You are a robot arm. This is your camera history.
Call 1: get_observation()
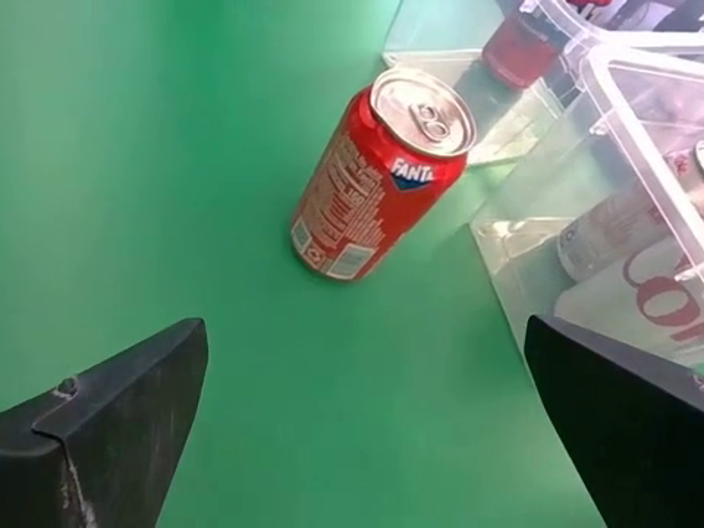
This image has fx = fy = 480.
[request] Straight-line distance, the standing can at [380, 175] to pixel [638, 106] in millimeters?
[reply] 214mm.
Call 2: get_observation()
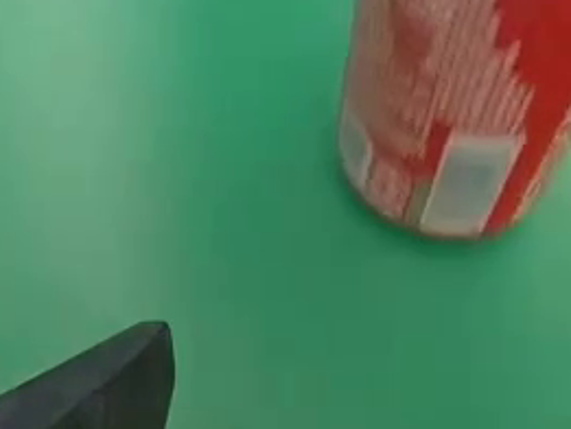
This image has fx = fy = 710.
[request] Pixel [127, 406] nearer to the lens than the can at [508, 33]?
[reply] Yes.
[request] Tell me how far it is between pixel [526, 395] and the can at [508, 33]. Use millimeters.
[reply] 94mm.
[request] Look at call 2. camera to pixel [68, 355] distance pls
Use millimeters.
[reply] 181mm.
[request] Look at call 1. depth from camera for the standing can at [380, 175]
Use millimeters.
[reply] 221mm.
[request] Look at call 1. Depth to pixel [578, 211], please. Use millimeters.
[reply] 275mm.
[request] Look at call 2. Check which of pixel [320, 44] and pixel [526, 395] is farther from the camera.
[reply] Pixel [320, 44].
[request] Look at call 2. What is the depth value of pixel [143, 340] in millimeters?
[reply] 99mm.
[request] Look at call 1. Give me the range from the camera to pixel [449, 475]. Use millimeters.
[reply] 278mm.
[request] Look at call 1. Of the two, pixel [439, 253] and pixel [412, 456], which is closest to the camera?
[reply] Pixel [412, 456].
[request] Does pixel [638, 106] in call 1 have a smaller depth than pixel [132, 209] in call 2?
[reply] No.
